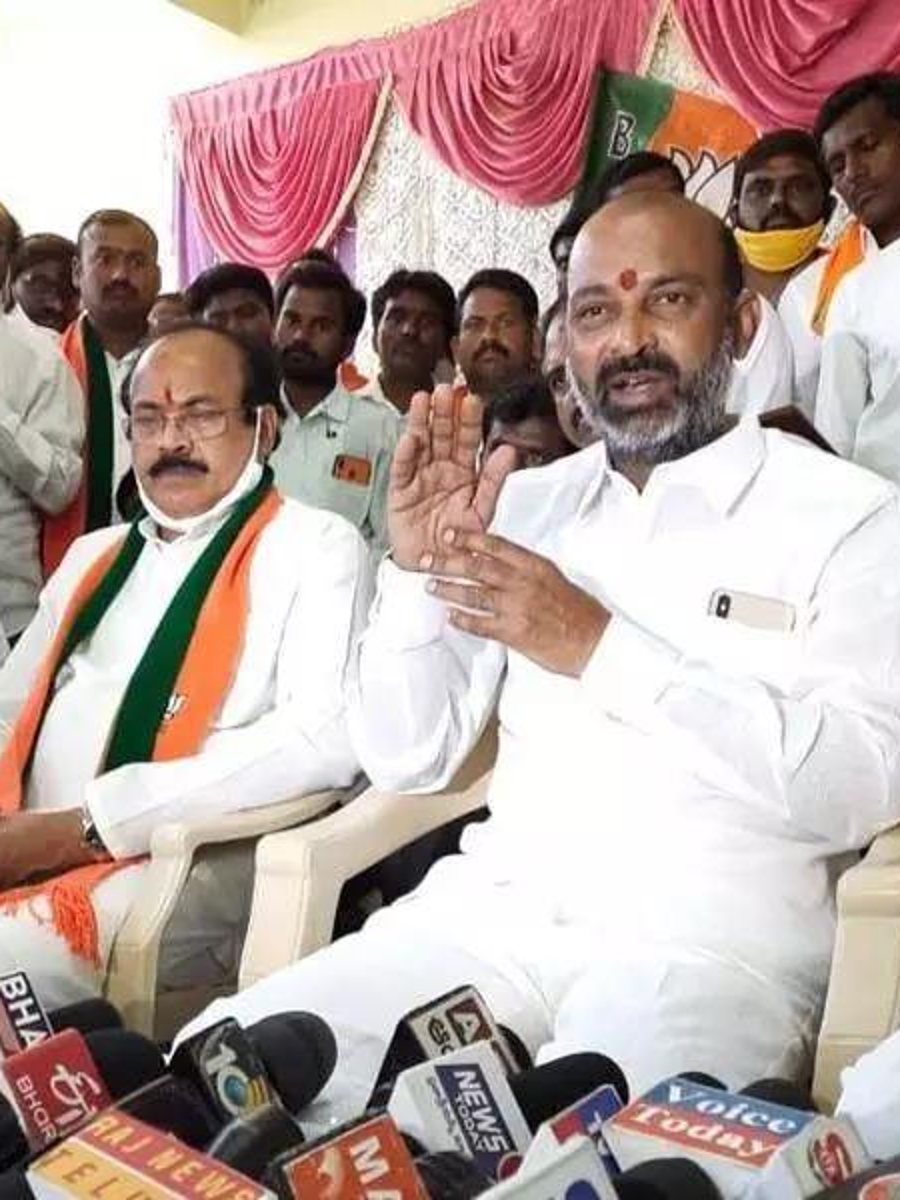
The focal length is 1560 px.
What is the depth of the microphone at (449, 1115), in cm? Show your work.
Edge pixels: (455, 1050), (502, 1174)
Real size parallel to the image plane ≈ 8.4 cm
Size in pixels = √((502 - 455)² + (1174 - 1050)²) = 133 px
Distance = focal length · real size / size in pixels = 1560 · 8.4 / 133 = 98.5 cm
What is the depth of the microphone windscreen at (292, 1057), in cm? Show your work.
Edge pixels: (265, 1018), (310, 1108)
Real size parallel to the image plane ≈ 8.0 cm
Size in pixels = √((310 - 265)² + (1108 - 1018)²) = 101 px
Distance = focal length · real size / size in pixels = 1560 · 8.0 / 101 = 123.6 cm
